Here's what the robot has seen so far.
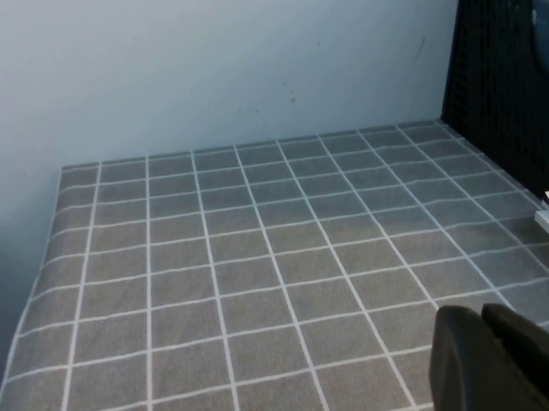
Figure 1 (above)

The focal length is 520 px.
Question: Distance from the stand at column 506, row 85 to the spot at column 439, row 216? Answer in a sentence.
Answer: From the spot at column 439, row 216 to the stand at column 506, row 85 it is 5.7 inches.

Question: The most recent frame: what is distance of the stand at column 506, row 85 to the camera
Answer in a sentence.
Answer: The stand at column 506, row 85 is at a depth of 20.3 inches.

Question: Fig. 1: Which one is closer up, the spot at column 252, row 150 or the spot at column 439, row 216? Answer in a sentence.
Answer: Of the spot at column 439, row 216 and the spot at column 252, row 150, the one nearer the lens is the spot at column 439, row 216.

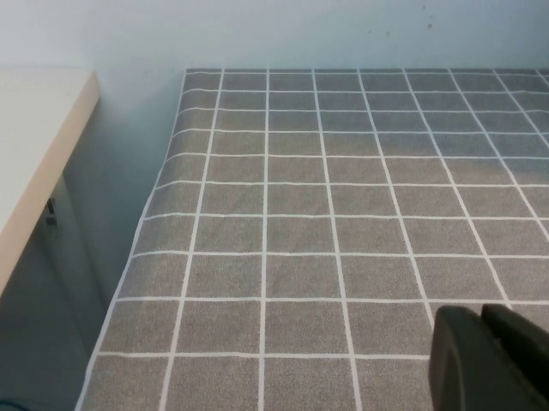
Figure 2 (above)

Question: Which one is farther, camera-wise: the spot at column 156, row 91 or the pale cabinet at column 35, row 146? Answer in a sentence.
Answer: For the spot at column 156, row 91 versus the pale cabinet at column 35, row 146, the deeper object is the spot at column 156, row 91.

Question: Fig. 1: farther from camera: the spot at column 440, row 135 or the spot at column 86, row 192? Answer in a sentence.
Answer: Between the spot at column 440, row 135 and the spot at column 86, row 192, the one lying at greater depth is the spot at column 440, row 135.

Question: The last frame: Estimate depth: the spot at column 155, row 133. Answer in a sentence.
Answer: From where the picture was taken, the spot at column 155, row 133 is about 27.0 inches away.

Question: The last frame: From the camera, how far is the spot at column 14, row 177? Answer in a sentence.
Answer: The spot at column 14, row 177 has a depth from the camera of 17.9 inches.

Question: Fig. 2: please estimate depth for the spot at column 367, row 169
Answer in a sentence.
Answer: The picture puts the spot at column 367, row 169 at a depth of 18.5 inches.

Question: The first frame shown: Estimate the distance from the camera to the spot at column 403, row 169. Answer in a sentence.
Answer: Measured from the camera, the spot at column 403, row 169 is 23.3 inches away.

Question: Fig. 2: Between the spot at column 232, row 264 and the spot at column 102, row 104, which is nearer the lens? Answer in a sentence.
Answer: Measured from the camera, the closer of the spot at column 102, row 104 and the spot at column 232, row 264 is the spot at column 232, row 264.

